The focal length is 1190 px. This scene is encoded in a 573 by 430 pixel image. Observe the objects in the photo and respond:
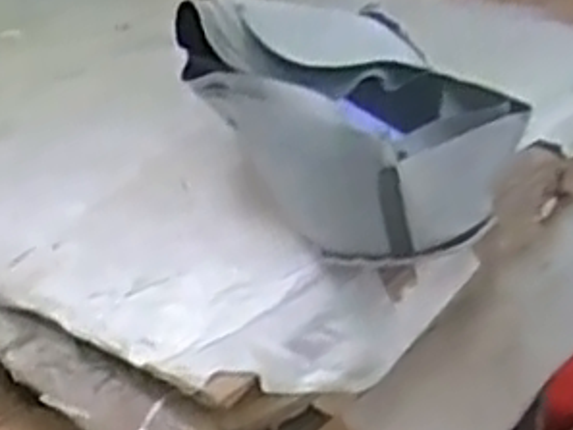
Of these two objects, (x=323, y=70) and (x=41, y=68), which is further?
(x=41, y=68)

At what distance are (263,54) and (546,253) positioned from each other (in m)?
0.280

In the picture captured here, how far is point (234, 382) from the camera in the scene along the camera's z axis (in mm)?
809

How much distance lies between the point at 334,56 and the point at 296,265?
0.180m

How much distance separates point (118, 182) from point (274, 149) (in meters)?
0.165

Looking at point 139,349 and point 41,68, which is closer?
point 139,349

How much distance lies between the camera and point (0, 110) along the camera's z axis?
3.640 feet

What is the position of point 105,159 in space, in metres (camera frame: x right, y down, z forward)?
(-0.160, -0.049, 1.045)

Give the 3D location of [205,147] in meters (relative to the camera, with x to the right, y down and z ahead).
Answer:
(-0.071, -0.059, 1.035)

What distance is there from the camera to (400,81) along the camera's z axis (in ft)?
3.141

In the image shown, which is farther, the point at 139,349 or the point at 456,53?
the point at 456,53

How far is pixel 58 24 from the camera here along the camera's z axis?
47.09 inches

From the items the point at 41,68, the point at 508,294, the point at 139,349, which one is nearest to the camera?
the point at 139,349

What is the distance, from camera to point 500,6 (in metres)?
1.167

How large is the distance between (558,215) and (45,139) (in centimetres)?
45.4

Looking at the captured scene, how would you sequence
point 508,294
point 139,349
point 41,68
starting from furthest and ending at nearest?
point 41,68 > point 508,294 > point 139,349

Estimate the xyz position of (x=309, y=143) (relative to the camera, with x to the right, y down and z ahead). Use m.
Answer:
(0.017, -0.053, 0.896)

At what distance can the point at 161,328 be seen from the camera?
84.6cm

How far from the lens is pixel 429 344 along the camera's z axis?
895 millimetres

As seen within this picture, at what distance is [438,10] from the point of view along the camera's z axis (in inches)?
46.53

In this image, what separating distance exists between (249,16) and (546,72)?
0.285m

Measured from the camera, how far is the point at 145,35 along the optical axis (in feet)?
3.825

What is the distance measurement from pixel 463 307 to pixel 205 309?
204 millimetres
